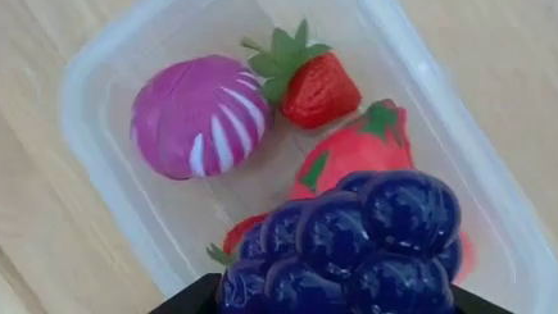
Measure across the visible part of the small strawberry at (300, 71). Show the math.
Real size ≈ 4.3 cm
Endpoints: (279, 28), (326, 124)
Size in the image = √((326 - 279)² + (124 - 28)²) = 107 px
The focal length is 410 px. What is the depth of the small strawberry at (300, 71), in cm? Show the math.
Depth = focal length × real size / size in the image = 410 × 4.3 / 107 = 16.5 cm
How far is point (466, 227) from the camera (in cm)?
18.6
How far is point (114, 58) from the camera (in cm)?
20.5
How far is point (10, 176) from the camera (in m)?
0.22
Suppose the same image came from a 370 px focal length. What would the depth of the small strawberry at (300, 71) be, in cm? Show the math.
Depth = focal length × real size / size in the image = 370 × 4.3 / 107 = 14.9 cm
